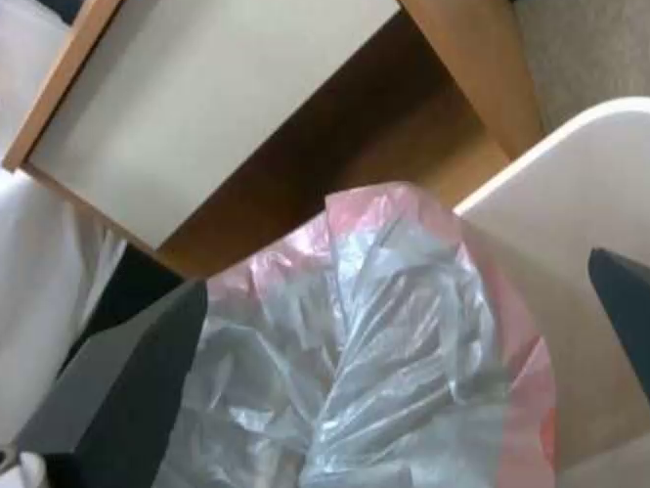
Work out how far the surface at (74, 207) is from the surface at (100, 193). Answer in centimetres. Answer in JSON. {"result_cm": 9.5}
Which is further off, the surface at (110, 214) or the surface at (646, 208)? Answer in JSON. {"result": "surface at (110, 214)"}
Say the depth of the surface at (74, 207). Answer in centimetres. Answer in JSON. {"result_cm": 58.5}
